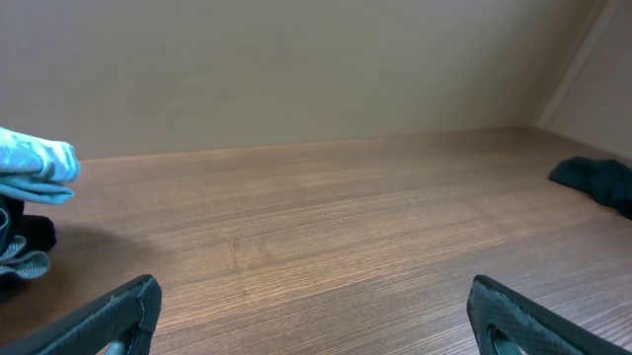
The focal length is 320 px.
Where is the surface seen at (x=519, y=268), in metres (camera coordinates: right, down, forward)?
(0.245, 0.109, 0.382)

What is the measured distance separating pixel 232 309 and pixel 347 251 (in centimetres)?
14.6

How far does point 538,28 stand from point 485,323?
2.998 ft

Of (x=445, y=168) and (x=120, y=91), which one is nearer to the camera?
(x=120, y=91)

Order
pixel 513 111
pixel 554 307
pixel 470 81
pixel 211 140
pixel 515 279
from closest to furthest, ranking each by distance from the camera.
pixel 554 307, pixel 515 279, pixel 211 140, pixel 470 81, pixel 513 111

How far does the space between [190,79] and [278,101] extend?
0.159 m

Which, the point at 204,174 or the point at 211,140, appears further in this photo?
the point at 211,140

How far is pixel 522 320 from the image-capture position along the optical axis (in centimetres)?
7.1

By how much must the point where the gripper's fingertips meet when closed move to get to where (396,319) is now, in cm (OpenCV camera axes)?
(7.7, 10.0, 20.8)

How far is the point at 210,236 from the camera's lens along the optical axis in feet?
1.260

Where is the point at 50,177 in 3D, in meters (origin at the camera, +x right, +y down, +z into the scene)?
(-0.217, 0.000, 0.258)

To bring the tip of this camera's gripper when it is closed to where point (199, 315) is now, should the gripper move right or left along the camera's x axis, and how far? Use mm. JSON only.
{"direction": "left", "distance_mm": 104}

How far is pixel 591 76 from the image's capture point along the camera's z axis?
0.808 m

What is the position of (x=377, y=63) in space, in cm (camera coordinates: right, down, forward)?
(12.2, -23.0, 64.2)

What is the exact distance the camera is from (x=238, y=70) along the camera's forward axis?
21.50 inches

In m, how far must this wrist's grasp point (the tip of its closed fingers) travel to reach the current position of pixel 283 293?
0.240

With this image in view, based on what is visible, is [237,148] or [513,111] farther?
[513,111]

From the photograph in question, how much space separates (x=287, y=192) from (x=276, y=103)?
204 millimetres

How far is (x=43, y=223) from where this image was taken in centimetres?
30.2

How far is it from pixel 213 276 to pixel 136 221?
14.4 cm

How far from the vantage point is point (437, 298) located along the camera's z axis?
0.330 meters

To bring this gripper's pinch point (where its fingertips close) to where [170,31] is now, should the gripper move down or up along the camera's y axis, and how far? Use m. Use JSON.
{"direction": "up", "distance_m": 0.256}

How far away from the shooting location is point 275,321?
0.288 m

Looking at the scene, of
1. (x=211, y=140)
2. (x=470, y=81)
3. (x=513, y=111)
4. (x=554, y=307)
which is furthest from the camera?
(x=513, y=111)

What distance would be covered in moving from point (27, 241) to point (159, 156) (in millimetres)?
294

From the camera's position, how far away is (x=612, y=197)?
1.759ft

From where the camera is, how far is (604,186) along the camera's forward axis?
1.828 ft
